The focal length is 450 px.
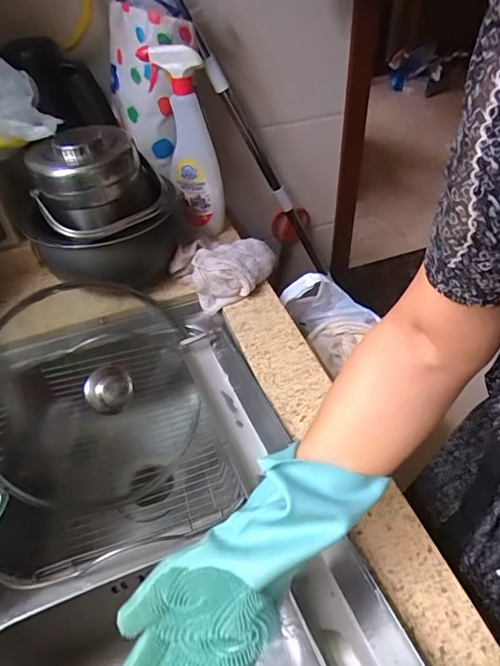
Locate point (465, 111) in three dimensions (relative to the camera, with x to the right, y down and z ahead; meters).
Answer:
(0.108, -0.111, 0.217)

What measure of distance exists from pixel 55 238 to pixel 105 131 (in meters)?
0.169

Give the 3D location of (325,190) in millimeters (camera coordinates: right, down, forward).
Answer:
(216, -402, 1246)

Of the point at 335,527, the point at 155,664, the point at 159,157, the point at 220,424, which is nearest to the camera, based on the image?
the point at 335,527

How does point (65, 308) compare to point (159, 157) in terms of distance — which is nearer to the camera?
point (65, 308)

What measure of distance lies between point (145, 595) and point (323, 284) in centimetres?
50.5

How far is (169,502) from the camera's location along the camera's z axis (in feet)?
2.114

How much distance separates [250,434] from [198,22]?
717mm

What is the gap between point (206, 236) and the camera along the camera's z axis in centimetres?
85.7

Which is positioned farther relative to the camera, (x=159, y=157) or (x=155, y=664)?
(x=159, y=157)

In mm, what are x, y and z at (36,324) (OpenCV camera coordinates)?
(-324, -13, 696)

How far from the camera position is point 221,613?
326mm

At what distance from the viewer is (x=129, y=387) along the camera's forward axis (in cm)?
60.3

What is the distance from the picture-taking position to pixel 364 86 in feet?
3.721

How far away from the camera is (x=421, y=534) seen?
0.440 m

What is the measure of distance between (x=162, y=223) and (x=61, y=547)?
459mm

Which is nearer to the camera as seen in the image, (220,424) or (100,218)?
(220,424)

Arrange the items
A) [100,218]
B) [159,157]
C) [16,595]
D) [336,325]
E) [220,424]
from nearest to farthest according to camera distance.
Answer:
[16,595], [220,424], [100,218], [336,325], [159,157]

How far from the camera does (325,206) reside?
127.1 centimetres

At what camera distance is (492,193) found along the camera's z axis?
0.736ft

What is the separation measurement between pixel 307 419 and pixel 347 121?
3.013 ft

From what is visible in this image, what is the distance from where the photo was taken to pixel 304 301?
792 mm

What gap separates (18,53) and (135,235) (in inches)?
13.17
